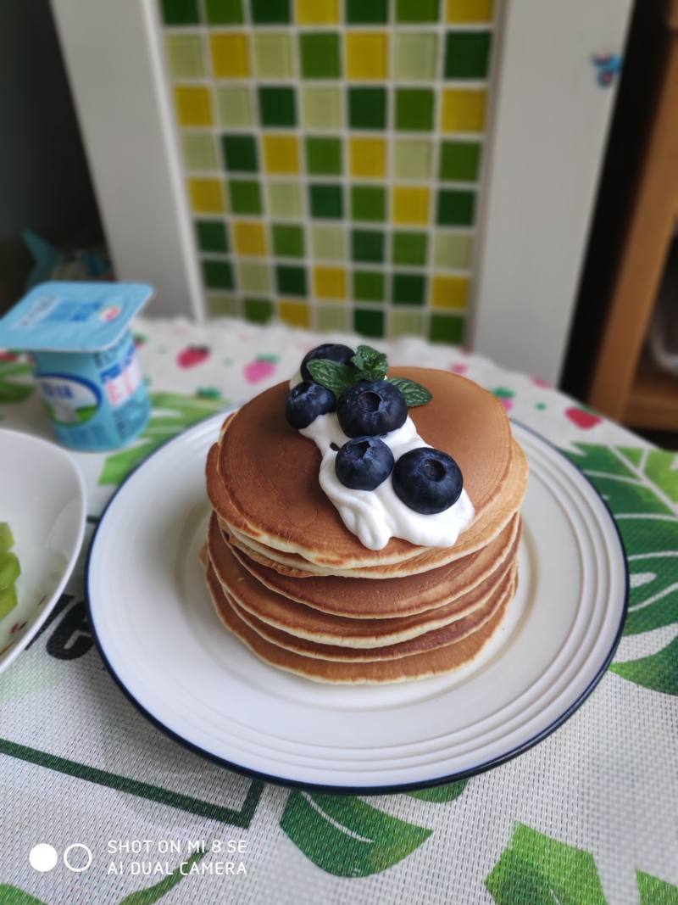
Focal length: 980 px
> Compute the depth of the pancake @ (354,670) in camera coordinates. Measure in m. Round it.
It's about 0.33m away.
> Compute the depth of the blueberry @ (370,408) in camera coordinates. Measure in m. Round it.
It's about 0.31m away.
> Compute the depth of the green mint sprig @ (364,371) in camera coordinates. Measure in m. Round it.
It's about 0.33m away.
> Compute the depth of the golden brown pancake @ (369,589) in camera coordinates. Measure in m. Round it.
It's about 0.32m away.
